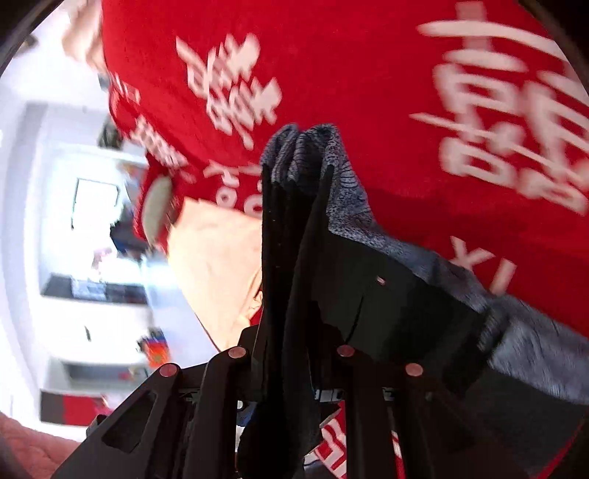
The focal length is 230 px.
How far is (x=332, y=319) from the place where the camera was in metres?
0.33

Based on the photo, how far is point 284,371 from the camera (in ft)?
0.26

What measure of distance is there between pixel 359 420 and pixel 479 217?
274 millimetres

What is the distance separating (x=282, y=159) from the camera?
0.375 ft

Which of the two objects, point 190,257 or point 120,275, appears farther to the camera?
point 120,275

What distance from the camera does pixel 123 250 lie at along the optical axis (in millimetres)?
3048

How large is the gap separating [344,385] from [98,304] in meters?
4.25

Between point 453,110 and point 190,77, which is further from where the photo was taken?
point 190,77

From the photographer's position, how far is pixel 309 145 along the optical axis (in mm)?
119

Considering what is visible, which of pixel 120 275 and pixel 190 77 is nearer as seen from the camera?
pixel 190 77

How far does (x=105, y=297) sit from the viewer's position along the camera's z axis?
2958 millimetres

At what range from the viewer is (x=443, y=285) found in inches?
8.59

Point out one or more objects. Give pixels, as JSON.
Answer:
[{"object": "pants", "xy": [386, 280]}]

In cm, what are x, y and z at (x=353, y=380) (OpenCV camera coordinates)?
(2.1, 4.2, 6.2)

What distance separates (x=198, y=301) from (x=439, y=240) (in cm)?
60.6

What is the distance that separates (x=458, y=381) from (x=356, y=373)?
236mm

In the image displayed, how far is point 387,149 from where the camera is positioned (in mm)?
208

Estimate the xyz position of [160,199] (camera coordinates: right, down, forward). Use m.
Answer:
(-0.717, -0.287, 1.095)
